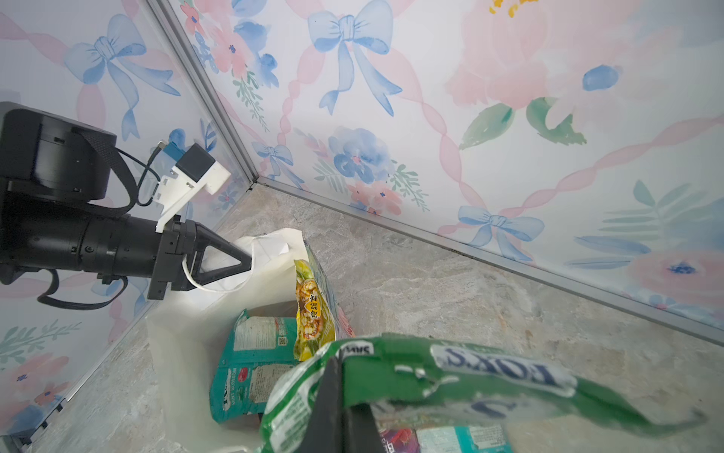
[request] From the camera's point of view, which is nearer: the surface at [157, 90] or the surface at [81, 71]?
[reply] The surface at [81, 71].
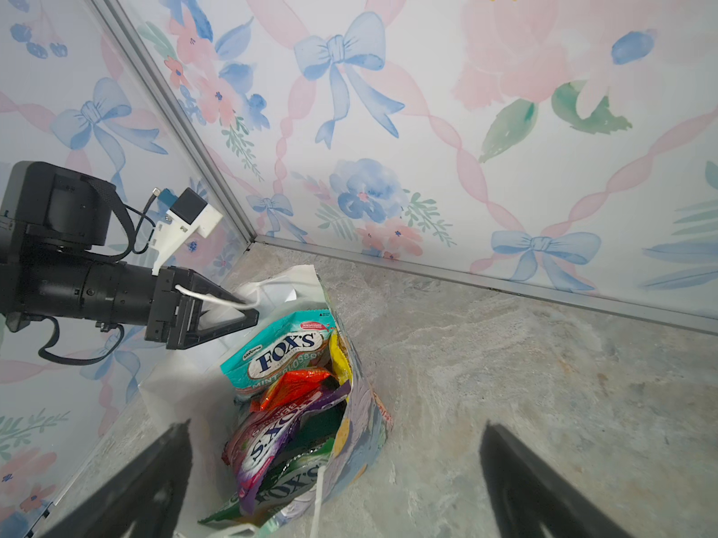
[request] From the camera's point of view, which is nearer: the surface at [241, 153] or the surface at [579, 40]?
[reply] The surface at [579, 40].
